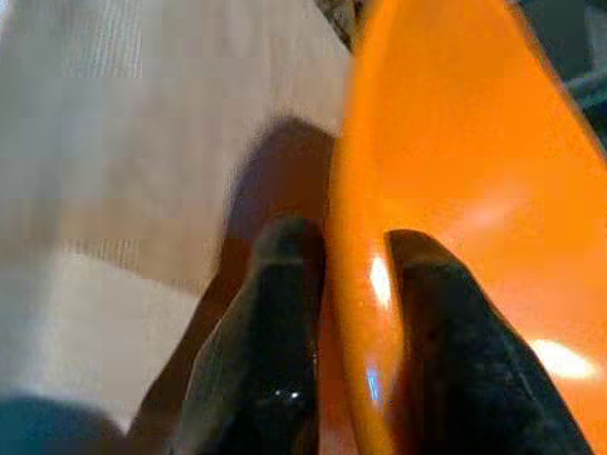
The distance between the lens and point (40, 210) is 9.0 centimetres.
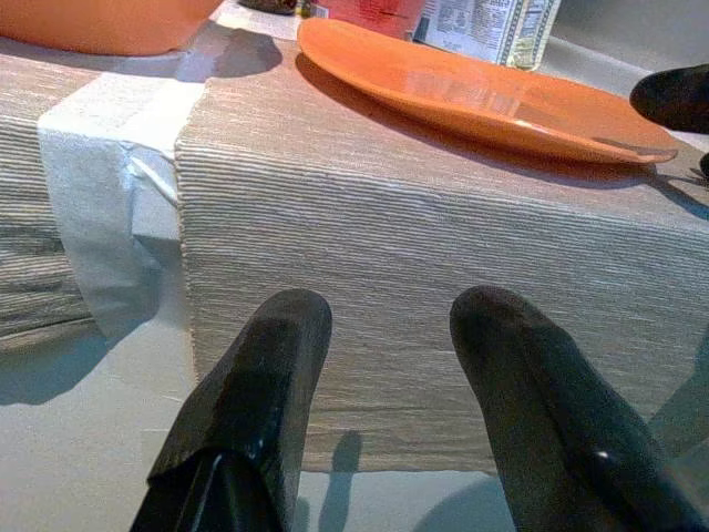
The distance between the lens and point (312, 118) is 18.8 centimetres.
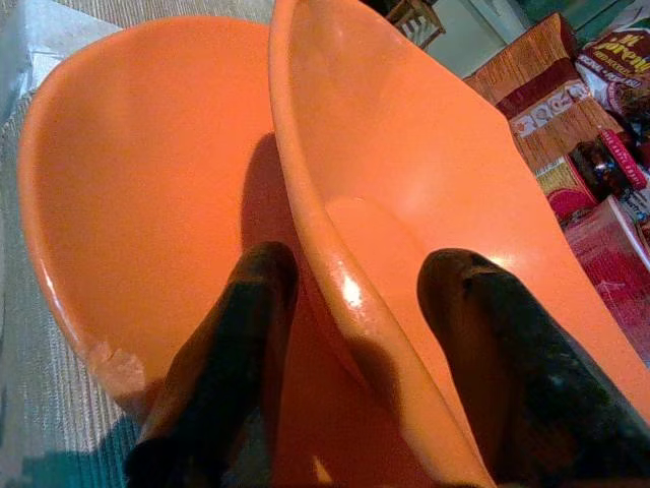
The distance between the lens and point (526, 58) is 44.6 centimetres.
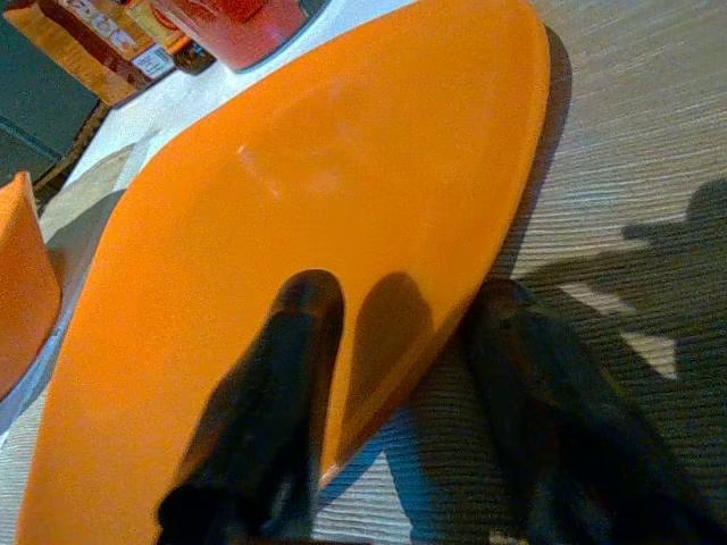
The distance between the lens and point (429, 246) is 11.8 centimetres.
